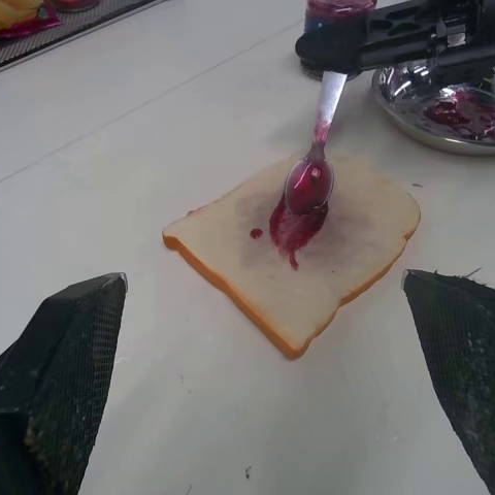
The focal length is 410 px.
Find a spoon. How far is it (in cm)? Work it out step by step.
Location: (309, 180)
Edge pixels: (303, 213), (331, 72)
Span in pixels = sqrt((331 - 303)**2 + (213 - 72)**2) = 144 px
Physical span ~ 8.9 cm
Distance from the camera = focal length * physical span / span in pixels = 410 * 8.9 / 144 = 25.3 cm
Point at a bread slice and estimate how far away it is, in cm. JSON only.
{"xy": [291, 299], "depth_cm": 22.2}
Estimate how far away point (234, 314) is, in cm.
22.5
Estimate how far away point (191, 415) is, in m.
0.192
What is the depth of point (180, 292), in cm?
23.6
